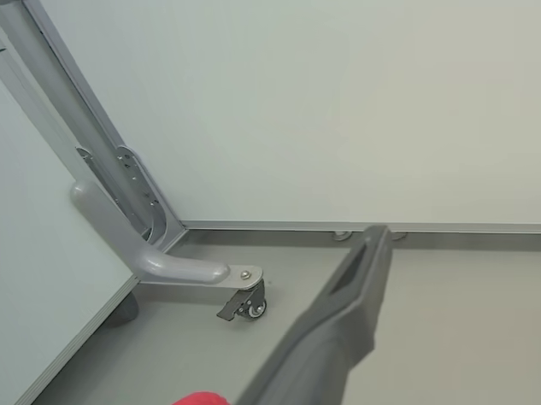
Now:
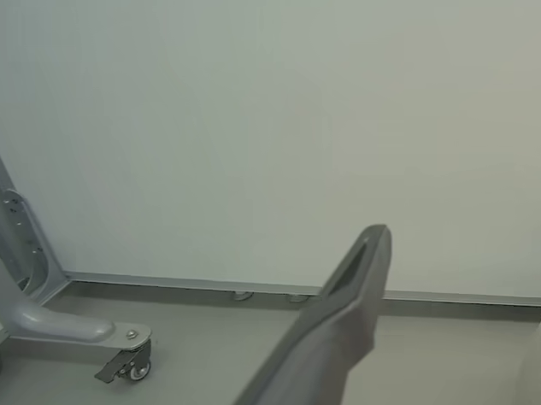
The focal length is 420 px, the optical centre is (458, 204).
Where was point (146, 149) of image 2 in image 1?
[234, 92]
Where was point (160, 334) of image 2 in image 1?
[272, 274]
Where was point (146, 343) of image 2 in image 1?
[259, 283]
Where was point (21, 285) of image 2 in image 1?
[145, 236]
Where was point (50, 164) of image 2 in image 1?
[151, 117]
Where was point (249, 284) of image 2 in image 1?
[347, 224]
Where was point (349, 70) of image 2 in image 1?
out of view
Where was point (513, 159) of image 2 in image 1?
out of view
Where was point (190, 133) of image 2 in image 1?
[273, 70]
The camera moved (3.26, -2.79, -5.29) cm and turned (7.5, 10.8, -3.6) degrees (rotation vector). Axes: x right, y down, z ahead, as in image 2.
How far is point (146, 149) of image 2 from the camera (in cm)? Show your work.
In image 1: (234, 92)
Lens distortion: too large to triangulate
Depth ≈ 58.4 cm
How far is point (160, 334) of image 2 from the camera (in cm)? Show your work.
In image 1: (272, 274)
Lens distortion: too large to triangulate
Depth ≈ 69.9 cm
